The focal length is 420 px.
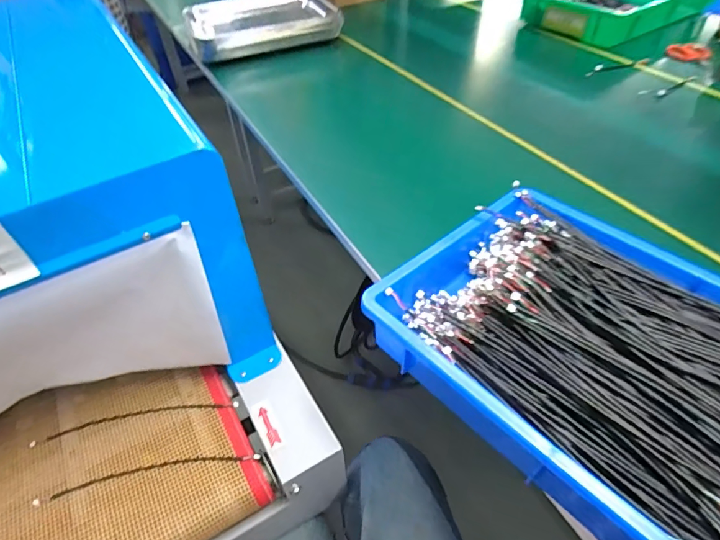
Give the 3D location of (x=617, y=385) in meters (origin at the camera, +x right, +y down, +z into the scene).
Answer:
(0.213, 0.097, 0.365)

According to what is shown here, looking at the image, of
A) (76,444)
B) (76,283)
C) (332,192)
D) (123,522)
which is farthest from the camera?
(332,192)

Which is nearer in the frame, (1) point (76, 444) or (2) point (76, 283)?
(2) point (76, 283)

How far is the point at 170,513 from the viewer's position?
19.10 inches

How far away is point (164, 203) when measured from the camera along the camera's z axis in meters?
0.40

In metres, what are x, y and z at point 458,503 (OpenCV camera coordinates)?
(0.245, 0.590, 1.058)

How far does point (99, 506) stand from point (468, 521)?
2.841 feet

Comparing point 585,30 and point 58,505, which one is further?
point 585,30

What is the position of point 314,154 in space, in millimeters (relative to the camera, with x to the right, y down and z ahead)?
(-157, -382, 1428)

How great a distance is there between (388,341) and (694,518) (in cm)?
26.3

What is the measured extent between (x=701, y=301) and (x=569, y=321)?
15.2cm

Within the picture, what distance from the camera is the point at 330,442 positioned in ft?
1.71

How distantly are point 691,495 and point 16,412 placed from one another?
0.77m

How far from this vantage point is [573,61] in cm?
109.3

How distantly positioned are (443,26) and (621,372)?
160.8 centimetres

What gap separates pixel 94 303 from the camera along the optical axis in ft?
1.47

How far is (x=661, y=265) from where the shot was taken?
19.19 inches

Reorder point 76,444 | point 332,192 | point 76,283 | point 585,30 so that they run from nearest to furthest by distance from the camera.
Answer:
point 76,283 < point 76,444 < point 585,30 < point 332,192

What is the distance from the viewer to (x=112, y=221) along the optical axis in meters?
0.38

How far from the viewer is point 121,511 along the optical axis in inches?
18.99

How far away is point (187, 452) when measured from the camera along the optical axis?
52.7cm

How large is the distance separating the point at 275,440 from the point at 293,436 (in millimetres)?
23

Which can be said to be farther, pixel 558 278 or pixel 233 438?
pixel 233 438
